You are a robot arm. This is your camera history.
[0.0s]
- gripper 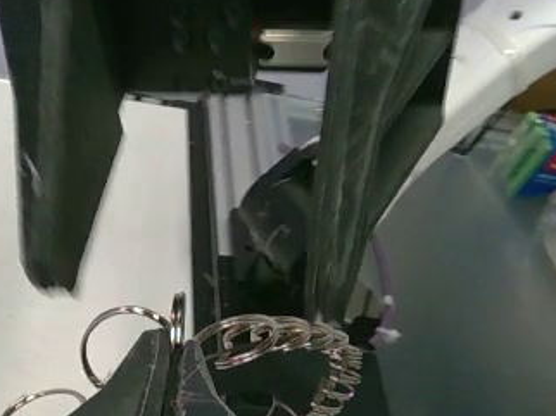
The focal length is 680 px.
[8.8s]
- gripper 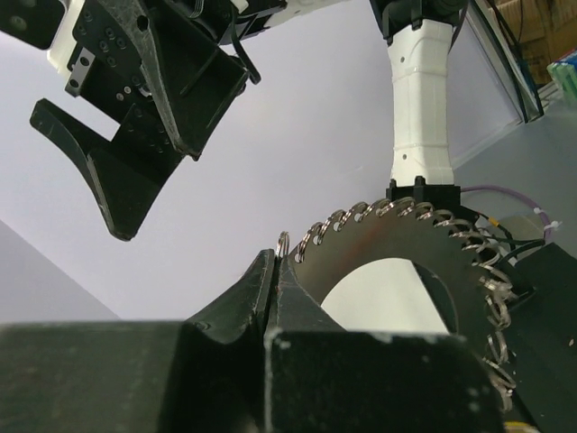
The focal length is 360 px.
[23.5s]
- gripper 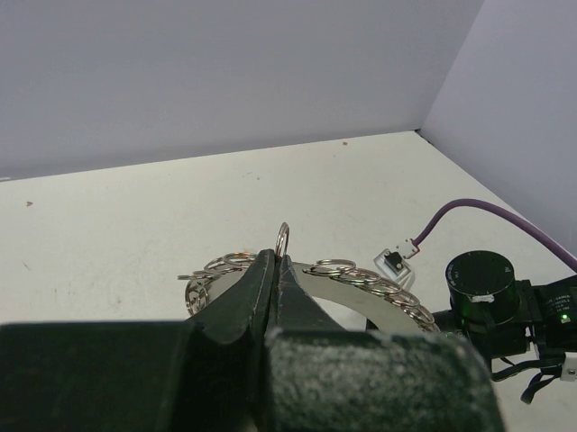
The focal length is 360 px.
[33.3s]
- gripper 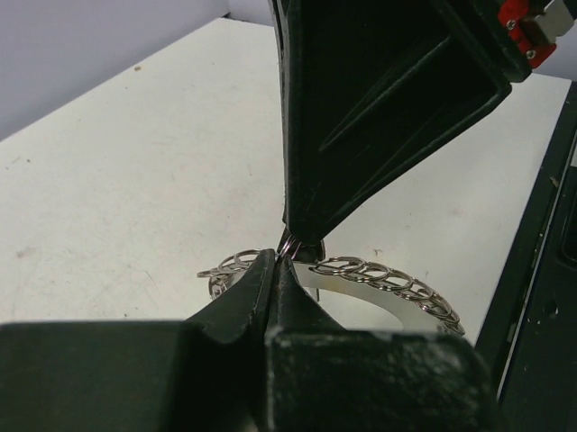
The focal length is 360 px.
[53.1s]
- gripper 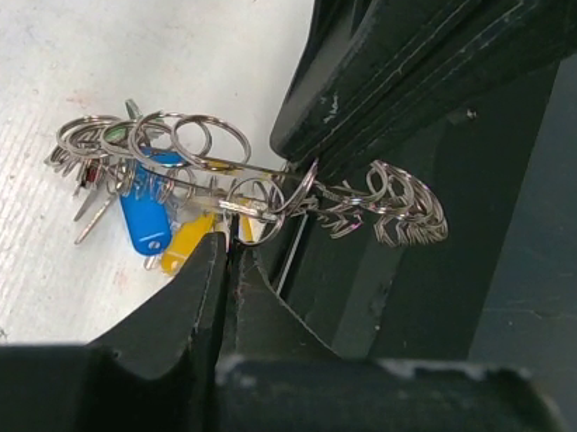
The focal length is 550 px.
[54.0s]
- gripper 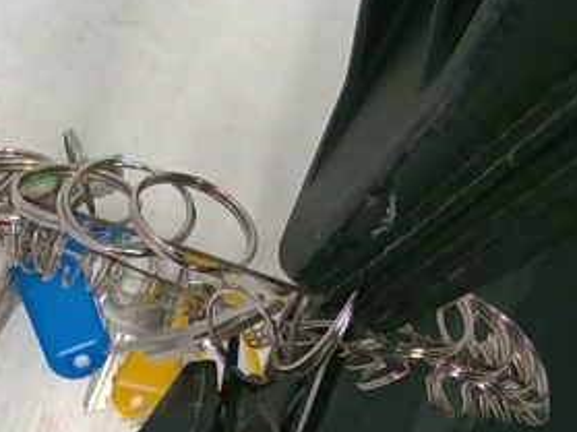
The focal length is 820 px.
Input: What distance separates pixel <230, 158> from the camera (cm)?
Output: 30.4 centimeters
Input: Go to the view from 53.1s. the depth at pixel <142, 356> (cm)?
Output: 7.2 centimeters
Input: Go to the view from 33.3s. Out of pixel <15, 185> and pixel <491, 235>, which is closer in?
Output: pixel <491, 235>
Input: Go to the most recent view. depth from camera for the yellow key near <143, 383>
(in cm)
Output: 28.3 centimeters
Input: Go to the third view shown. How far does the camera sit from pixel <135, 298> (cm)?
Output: 45.6 centimeters
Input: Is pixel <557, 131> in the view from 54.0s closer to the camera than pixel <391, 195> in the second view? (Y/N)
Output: Y
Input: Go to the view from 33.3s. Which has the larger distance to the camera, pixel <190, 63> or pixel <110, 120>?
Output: pixel <190, 63>
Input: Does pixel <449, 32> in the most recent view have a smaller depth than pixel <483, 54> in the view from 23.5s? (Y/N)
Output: Y
